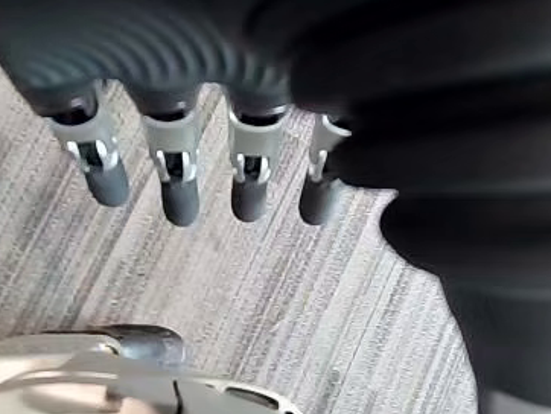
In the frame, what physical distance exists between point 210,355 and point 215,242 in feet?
0.47

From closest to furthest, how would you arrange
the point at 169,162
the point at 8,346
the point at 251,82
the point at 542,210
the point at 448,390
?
the point at 542,210, the point at 251,82, the point at 169,162, the point at 8,346, the point at 448,390

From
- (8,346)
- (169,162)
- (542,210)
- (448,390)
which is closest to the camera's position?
(542,210)

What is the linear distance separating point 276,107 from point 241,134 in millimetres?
30

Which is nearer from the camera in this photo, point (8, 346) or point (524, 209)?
point (524, 209)

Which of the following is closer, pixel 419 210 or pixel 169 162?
pixel 419 210

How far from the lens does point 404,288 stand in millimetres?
648

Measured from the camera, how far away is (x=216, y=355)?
1.821 feet

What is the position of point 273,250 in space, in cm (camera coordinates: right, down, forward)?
(-0.4, 5.7, 59.8)

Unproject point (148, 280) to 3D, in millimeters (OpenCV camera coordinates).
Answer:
(-155, 90, 545)

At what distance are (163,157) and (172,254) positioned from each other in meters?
0.41

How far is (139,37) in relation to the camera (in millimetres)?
76

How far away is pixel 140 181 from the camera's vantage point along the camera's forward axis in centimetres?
56.3

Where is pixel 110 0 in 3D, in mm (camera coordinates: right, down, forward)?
(-24, -30, 71)

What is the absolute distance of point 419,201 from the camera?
0.224 ft

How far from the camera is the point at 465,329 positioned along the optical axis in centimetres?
7.6

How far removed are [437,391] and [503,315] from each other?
2.153ft

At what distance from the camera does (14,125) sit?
528mm

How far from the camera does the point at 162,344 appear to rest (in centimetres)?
52.5

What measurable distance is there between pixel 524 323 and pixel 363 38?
43 mm

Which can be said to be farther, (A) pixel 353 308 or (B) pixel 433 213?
(A) pixel 353 308

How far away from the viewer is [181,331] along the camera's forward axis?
0.55 meters

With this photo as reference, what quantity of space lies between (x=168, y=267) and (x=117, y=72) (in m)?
0.49
